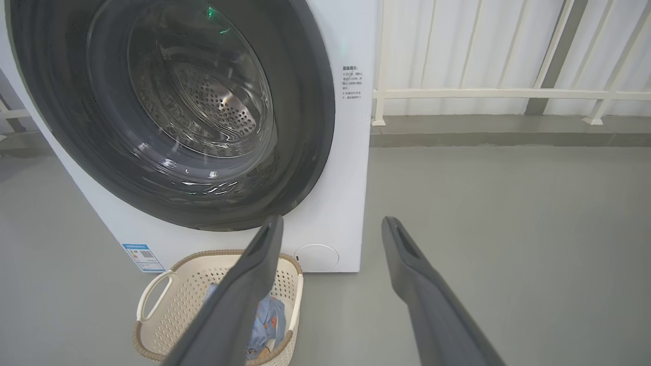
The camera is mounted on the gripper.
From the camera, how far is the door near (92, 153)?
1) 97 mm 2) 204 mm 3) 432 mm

3

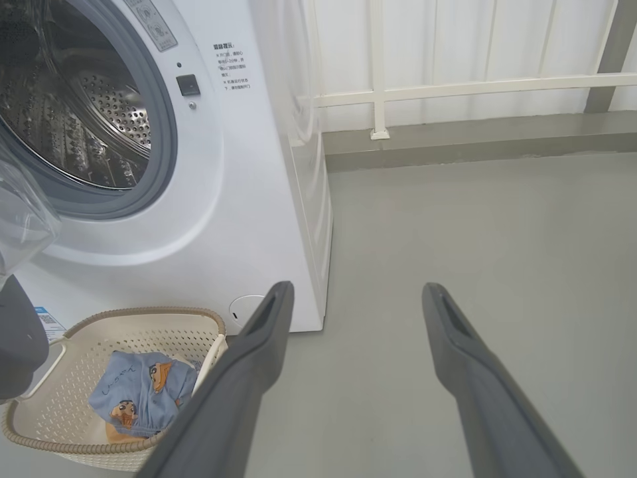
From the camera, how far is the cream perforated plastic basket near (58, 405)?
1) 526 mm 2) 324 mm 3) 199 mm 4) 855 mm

1

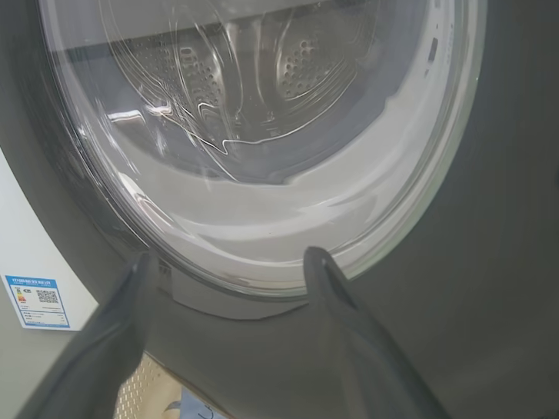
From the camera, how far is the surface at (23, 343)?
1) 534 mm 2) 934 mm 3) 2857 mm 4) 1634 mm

1

